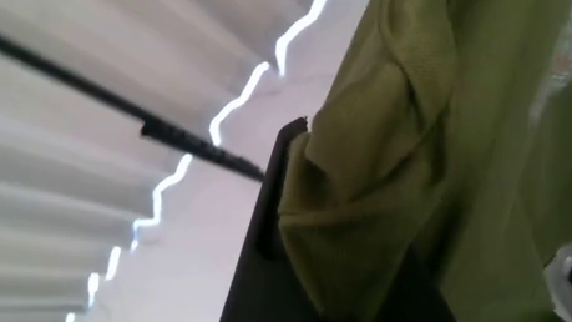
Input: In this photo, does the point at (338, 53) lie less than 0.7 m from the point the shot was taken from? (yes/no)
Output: No
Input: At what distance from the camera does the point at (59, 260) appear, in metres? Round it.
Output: 1.5 m
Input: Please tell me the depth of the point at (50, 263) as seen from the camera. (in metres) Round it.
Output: 1.5 m
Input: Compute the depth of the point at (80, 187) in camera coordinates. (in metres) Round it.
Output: 1.4 m
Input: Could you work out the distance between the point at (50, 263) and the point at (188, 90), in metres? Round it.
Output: 0.8 m
